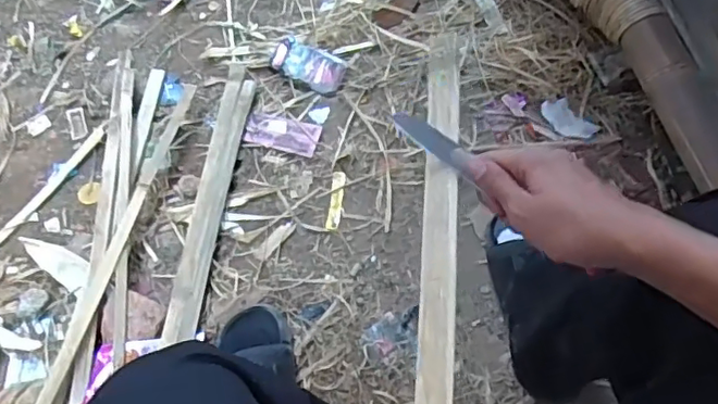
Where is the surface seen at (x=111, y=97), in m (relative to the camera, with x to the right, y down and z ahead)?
(-0.383, -0.162, 0.946)

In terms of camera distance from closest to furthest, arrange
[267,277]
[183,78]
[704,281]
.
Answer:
[704,281] → [267,277] → [183,78]

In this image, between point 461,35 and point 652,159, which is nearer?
point 652,159

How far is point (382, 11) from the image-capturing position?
101.7cm

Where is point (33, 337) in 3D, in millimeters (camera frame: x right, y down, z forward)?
(-441, 183, 826)

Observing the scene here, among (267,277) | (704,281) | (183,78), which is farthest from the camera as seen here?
(183,78)

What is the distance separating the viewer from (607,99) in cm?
93.8

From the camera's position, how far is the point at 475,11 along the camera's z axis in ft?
3.360

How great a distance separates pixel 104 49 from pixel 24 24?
144 millimetres

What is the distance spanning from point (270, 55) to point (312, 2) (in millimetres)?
141

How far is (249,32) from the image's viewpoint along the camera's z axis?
102.0 centimetres

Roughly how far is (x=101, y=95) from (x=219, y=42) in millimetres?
204

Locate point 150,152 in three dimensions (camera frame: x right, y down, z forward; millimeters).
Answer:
(-313, -74, 917)

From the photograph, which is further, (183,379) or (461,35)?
(461,35)

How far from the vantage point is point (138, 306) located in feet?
2.679

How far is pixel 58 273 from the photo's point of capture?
0.855m

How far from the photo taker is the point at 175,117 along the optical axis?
923 millimetres

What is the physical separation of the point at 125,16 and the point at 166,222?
0.386m

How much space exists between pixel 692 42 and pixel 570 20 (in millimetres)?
314

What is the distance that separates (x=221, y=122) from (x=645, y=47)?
1.938 feet

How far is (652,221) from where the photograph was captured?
362 mm

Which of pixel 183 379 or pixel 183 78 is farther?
pixel 183 78

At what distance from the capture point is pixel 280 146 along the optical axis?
0.936 meters
